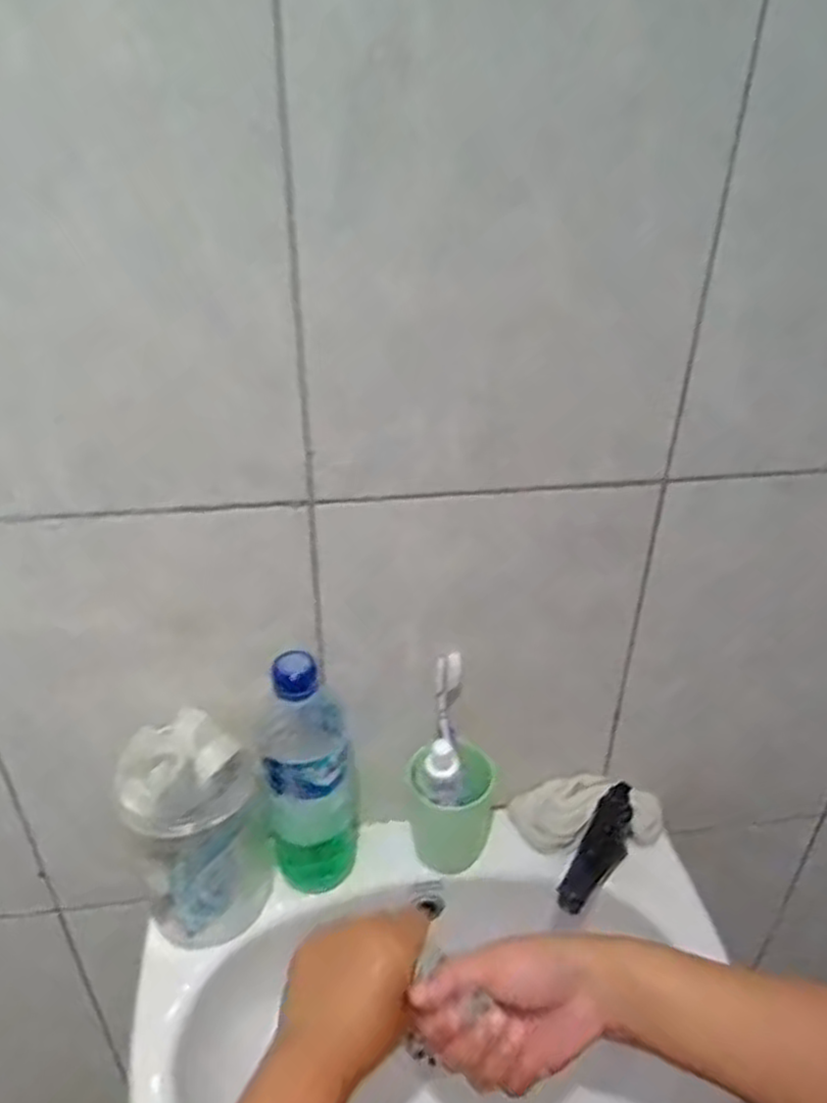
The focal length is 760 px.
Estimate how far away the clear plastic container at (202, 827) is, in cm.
56.6
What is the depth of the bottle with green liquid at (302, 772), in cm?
58.3
